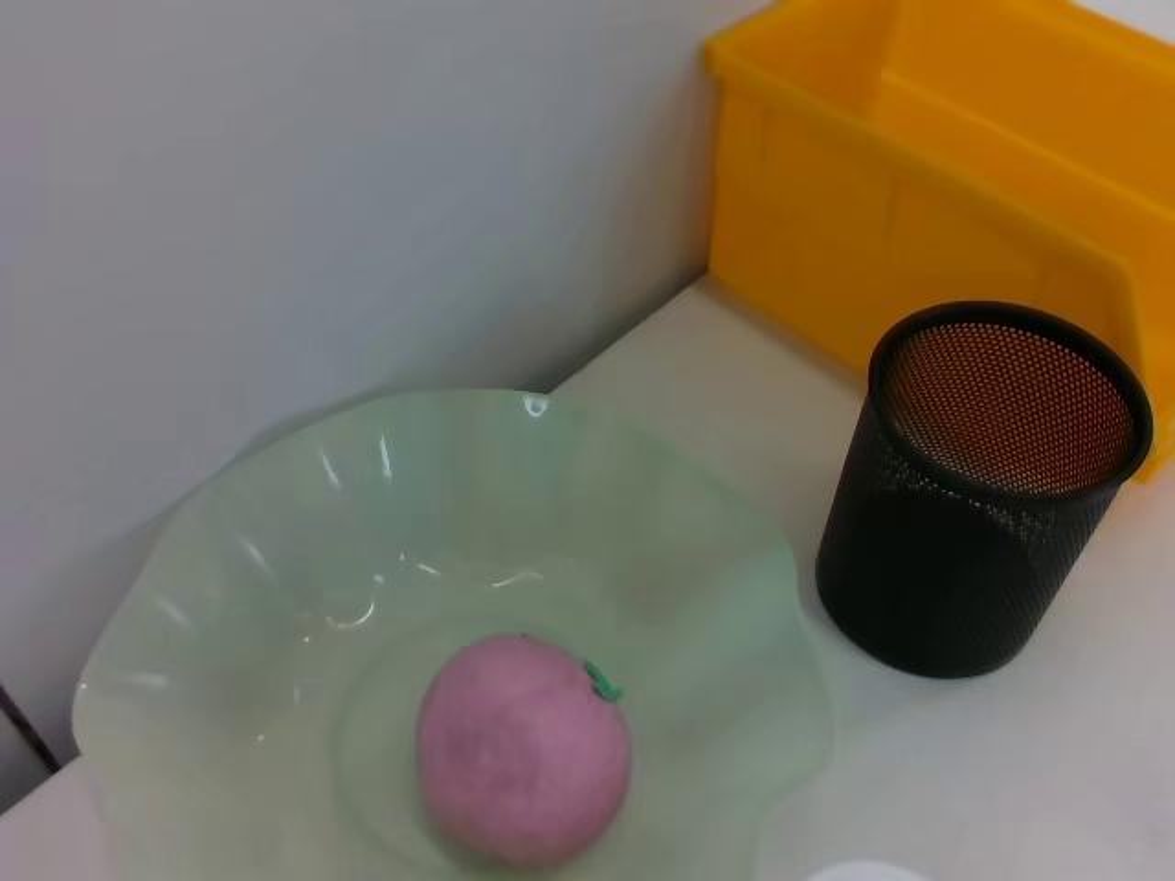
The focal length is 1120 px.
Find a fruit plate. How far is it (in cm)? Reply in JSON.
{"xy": [278, 533], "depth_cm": 37.6}
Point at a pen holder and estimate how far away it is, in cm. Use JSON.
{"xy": [973, 498], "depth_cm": 31.8}
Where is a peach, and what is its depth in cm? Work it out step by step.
Location: (522, 749)
Edge pixels: (423, 702), (622, 801)
Span in pixels = √((622 − 423)² + (801 − 702)²) = 222 px
Actual span ≈ 6.4 cm
Depth = focal length × actual span / span in pixels = 1120 × 6.4 / 222 = 32.3 cm
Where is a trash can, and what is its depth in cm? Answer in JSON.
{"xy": [918, 166], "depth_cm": 39.2}
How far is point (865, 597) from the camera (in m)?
0.379
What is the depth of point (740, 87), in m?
0.435
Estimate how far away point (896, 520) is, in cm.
34.7
